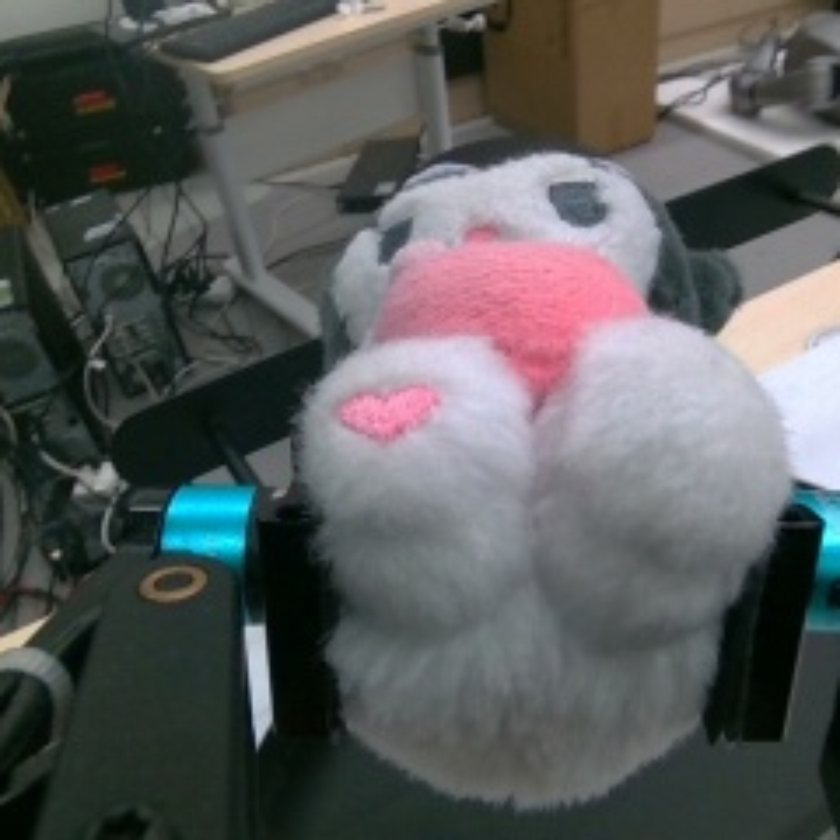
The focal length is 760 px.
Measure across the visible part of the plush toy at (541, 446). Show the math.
True size ≈ 7.4 cm
Endpoints: (498, 144), (591, 795)
Size in pixels = sqrt((591 - 498)^2 + (795 - 144)^2) = 658 px
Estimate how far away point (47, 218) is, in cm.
159.3
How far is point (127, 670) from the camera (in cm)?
6.0
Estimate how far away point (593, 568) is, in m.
0.063
